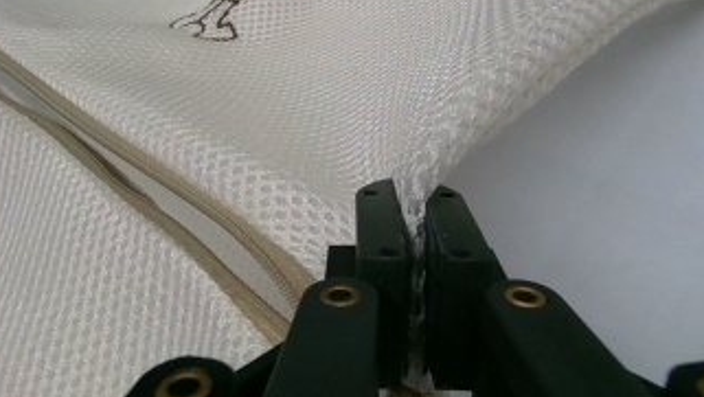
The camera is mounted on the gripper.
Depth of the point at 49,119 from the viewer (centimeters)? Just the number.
19.8
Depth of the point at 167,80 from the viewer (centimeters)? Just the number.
21.6
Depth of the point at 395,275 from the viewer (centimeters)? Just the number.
7.7
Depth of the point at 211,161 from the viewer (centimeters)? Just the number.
14.3
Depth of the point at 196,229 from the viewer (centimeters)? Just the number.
14.8
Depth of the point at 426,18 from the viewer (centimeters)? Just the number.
20.9
